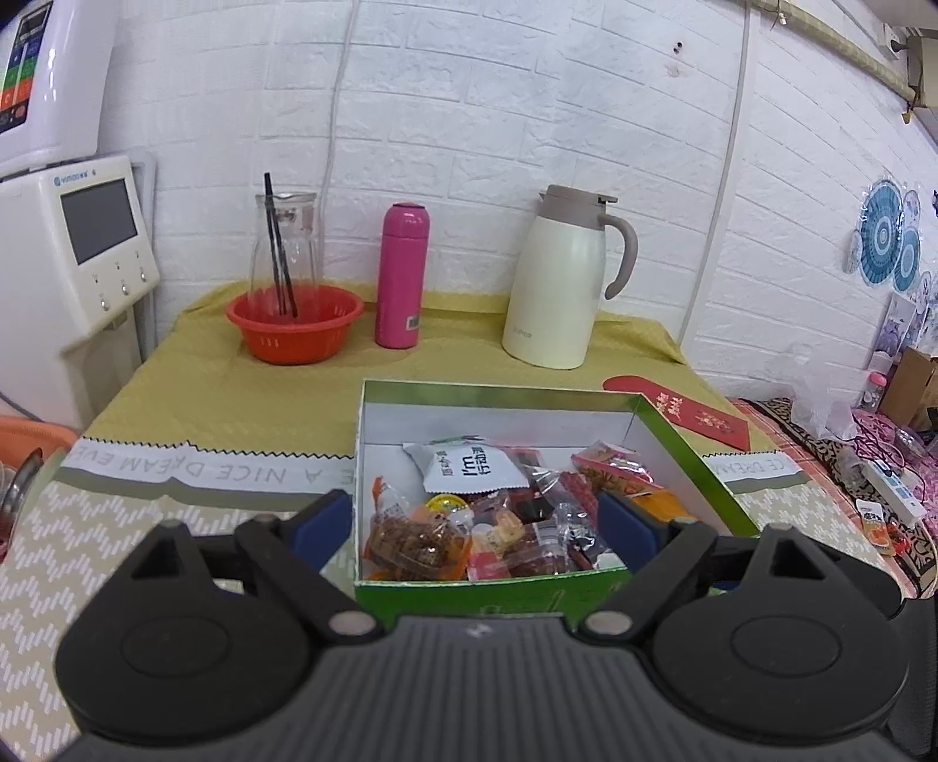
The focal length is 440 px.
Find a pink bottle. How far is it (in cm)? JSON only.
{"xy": [402, 276], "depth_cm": 55.8}
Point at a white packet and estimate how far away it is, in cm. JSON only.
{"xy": [469, 469], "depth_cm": 33.0}
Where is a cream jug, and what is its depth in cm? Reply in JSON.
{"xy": [557, 282], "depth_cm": 57.7}
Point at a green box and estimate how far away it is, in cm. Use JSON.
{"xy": [692, 472], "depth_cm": 34.7}
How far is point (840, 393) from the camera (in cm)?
101.4
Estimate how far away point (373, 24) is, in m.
0.44
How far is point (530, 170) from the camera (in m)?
0.60
